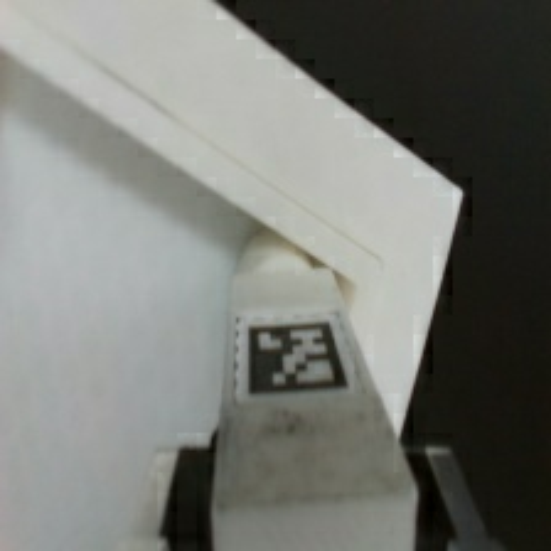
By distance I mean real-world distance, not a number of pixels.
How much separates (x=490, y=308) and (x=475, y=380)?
0.018m

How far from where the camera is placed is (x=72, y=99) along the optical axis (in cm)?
13.2

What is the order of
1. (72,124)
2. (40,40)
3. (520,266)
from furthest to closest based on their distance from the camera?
(520,266)
(72,124)
(40,40)

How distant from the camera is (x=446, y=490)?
0.074m

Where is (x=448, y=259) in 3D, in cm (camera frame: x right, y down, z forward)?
(6.8, -0.3, 15.6)

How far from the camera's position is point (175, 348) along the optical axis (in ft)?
0.486

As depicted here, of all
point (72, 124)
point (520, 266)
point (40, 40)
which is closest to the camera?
point (40, 40)

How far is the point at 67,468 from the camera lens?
0.150 meters

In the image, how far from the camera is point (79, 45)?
0.354 feet

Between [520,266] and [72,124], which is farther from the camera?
[520,266]

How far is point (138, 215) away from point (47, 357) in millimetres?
45

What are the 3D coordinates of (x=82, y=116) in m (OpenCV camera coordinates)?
(-0.067, -0.030, 0.133)

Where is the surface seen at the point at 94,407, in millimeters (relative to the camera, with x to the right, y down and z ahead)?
(-70, 29, 148)

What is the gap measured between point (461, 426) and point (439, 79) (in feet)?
0.273

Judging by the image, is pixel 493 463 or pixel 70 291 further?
pixel 493 463

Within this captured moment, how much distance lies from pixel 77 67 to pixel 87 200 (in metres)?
0.035

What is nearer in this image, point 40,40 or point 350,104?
point 40,40

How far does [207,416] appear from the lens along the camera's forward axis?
0.505ft

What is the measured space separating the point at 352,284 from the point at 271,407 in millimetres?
62

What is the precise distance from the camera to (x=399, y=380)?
5.11 inches

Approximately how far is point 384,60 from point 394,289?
4.9 centimetres

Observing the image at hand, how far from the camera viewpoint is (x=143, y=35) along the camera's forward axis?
0.355 feet

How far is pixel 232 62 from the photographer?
0.111m
